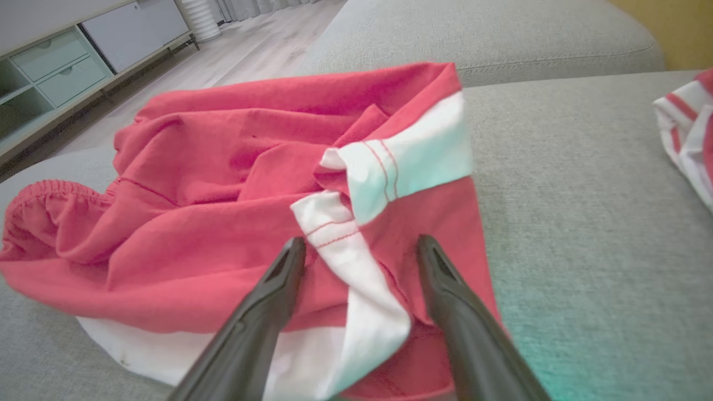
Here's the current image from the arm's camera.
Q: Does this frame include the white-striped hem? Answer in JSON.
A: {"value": true}
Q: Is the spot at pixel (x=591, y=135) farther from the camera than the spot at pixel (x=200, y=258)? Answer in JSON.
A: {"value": true}
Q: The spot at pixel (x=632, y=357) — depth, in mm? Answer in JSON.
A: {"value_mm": 87}
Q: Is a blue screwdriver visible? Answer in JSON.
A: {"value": false}
